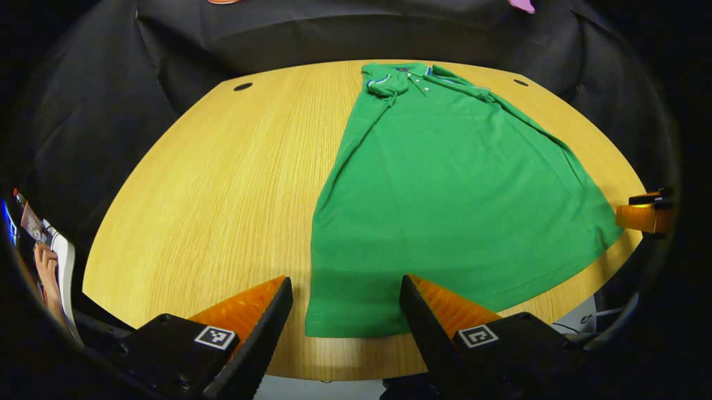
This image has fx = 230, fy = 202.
- which farther the point at (232, 189) or the point at (510, 83): the point at (510, 83)
- depth gap the point at (252, 41) vs the point at (172, 295): 33.6 centimeters
- viewer distance to the point at (470, 152): 23.5 centimeters
- the point at (240, 289) camera distance: 14.7 centimeters
- the point at (447, 92) distance from viewpoint: 34.7 centimeters
- range the point at (470, 152) to the point at (172, 295): 35.4 centimeters
